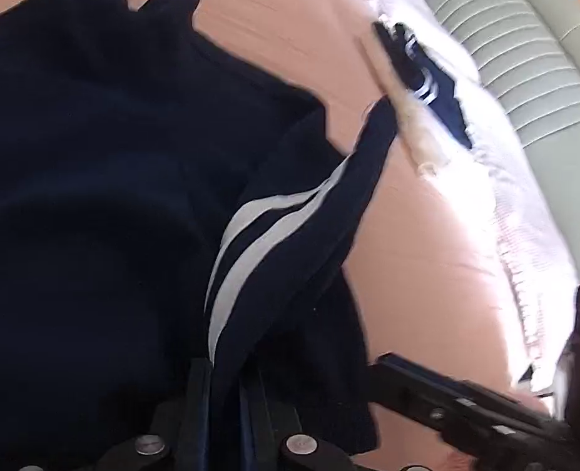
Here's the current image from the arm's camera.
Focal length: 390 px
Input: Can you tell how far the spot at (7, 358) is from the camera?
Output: 3.4 inches
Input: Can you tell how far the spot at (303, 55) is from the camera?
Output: 12.7 inches
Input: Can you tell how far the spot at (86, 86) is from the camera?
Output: 5.6 inches
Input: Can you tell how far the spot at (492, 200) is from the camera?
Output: 21.6 inches
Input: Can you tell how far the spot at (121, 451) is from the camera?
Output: 2.5 inches
